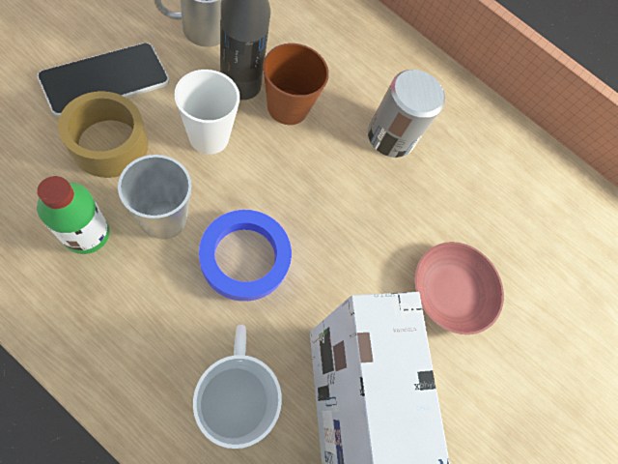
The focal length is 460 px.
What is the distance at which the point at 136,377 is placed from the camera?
516 mm

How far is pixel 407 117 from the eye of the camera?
59.0cm

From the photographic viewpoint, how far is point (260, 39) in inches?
22.47

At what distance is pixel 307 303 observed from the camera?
0.581 metres

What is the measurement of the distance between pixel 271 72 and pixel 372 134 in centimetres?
16.5

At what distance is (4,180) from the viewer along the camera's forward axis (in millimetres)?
568

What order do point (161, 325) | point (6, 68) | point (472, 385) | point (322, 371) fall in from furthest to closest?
point (6, 68) → point (472, 385) → point (161, 325) → point (322, 371)

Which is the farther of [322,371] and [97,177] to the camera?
[97,177]

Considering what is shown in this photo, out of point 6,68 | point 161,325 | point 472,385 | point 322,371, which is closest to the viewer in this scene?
point 322,371

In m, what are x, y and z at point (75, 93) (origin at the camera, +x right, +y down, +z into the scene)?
(-0.311, -0.185, 0.618)

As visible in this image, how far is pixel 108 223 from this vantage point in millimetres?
572

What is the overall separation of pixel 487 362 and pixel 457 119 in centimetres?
37.0

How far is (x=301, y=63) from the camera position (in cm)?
64.4

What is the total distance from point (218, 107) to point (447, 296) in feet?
1.294

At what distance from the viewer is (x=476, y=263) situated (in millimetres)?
628

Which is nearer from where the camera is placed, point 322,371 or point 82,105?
point 322,371

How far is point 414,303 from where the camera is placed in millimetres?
396

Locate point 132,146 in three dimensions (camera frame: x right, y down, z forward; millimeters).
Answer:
(-214, -104, 563)

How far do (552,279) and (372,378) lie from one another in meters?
0.416

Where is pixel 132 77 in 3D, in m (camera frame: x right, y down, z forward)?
(-0.244, -0.213, 0.642)

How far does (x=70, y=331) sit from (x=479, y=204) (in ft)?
1.848

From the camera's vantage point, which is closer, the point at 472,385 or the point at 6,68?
the point at 472,385

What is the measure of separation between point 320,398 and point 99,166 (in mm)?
380
